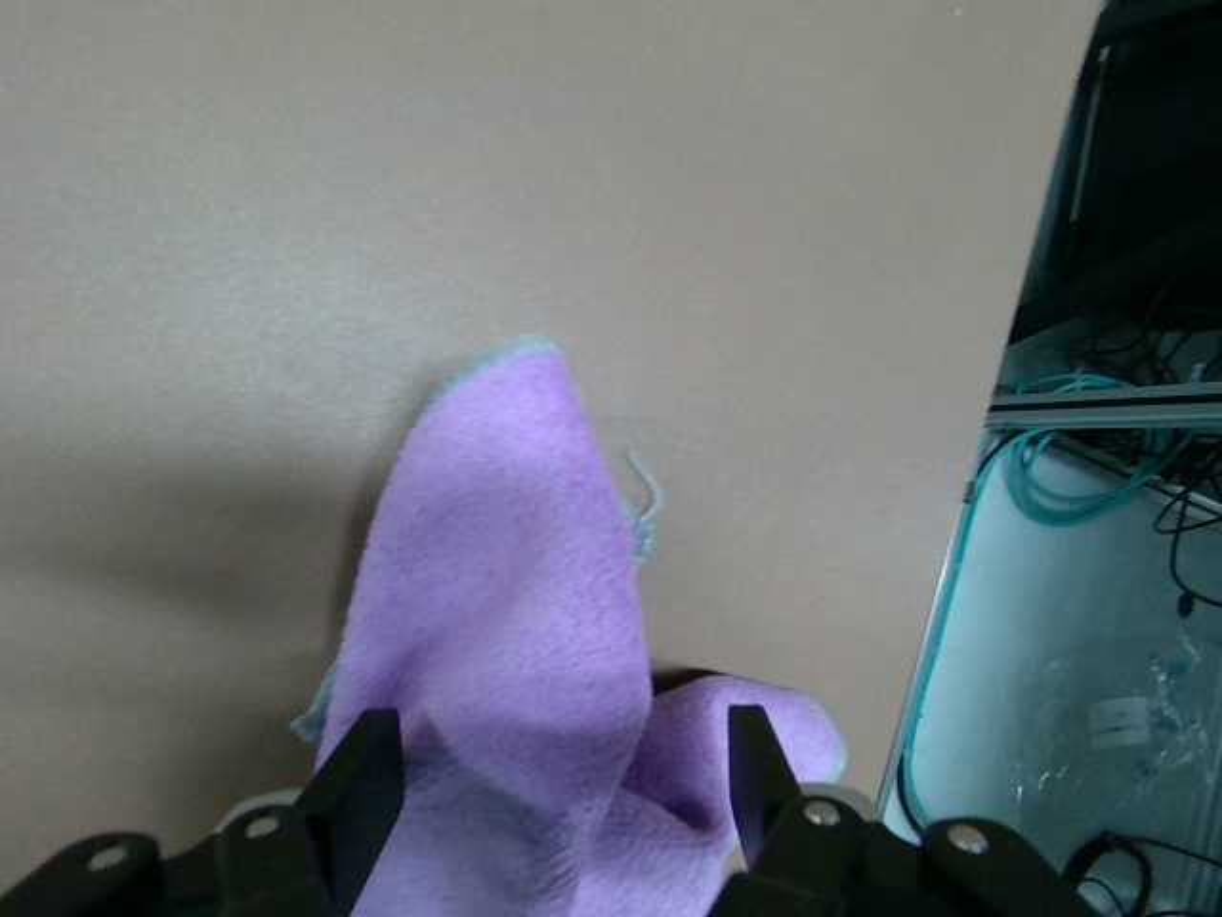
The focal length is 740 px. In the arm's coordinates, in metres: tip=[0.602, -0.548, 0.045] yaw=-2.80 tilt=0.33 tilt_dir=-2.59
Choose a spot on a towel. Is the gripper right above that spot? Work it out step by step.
Towel: pixel (512, 612)
Where the gripper would land: (567, 730)
Offset right in the image ≈ -0.011 m
Offset up in the image ≈ 0.027 m
Image right, in the arm's axes = (cos(yaw), sin(yaw)) = (cos(-2.80), sin(-2.80)) = (-0.942, -0.335)
Image up, in the arm's axes = (-sin(yaw), cos(yaw)) = (0.335, -0.942)
Move = offset right × image right + offset up × image up = -0.011 × (-0.942, -0.335) + 0.027 × (0.335, -0.942) = (0.019, -0.022) m
New position = tip + move = (0.602, -0.548) + (0.019, -0.022) = (0.621, -0.570) m
Distance to move = √(0.019² + (-0.022)²) = 0.029 m
Lined up (within 0.02 m)? 0.029 ≥ 0.02, so no
